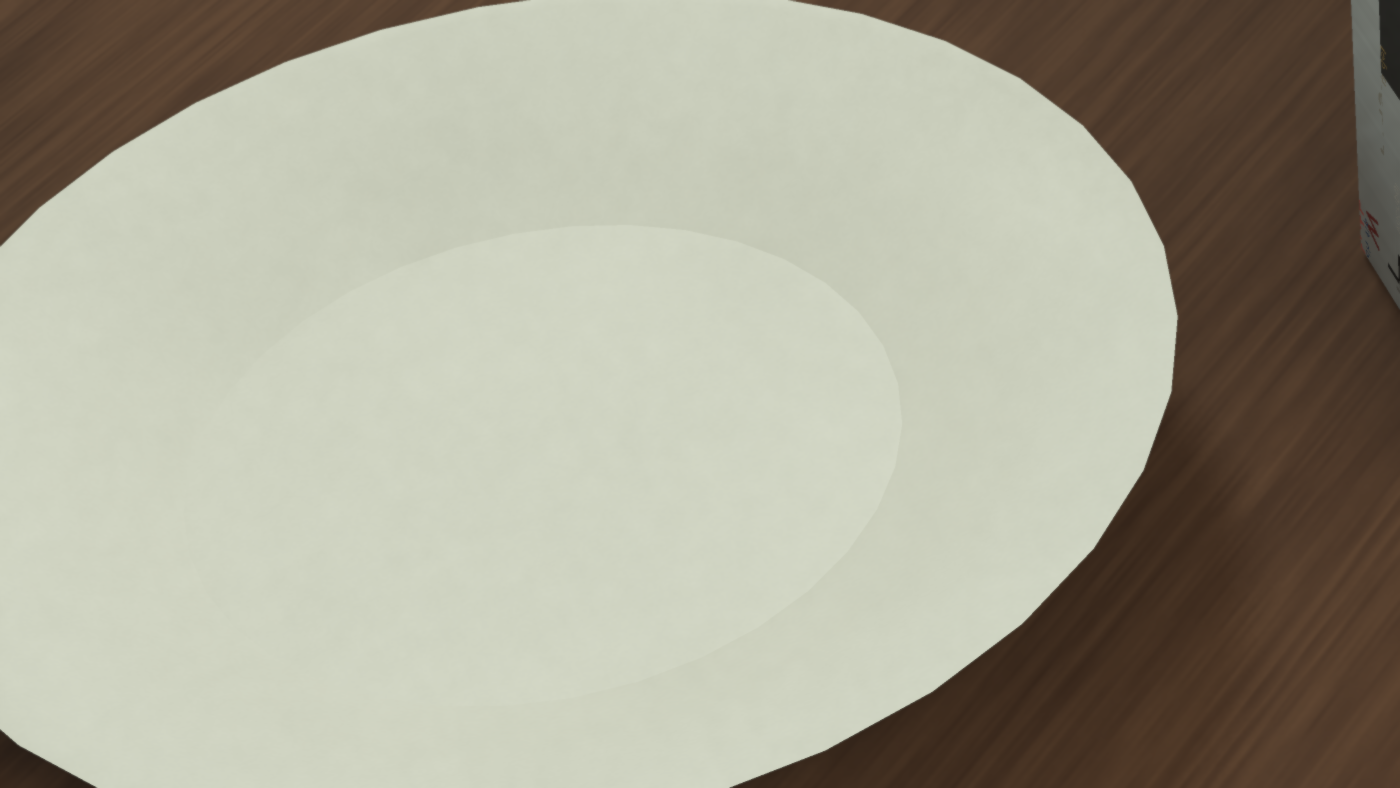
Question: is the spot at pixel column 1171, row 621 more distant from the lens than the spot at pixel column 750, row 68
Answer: No.

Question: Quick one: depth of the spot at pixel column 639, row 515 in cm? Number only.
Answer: 52.9

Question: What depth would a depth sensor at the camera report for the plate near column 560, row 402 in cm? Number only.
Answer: 55.0

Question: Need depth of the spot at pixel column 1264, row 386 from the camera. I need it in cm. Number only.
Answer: 53.7

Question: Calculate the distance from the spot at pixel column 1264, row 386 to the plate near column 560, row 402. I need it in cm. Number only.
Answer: 10.1

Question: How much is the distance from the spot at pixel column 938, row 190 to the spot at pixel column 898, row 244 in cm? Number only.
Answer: 1.0

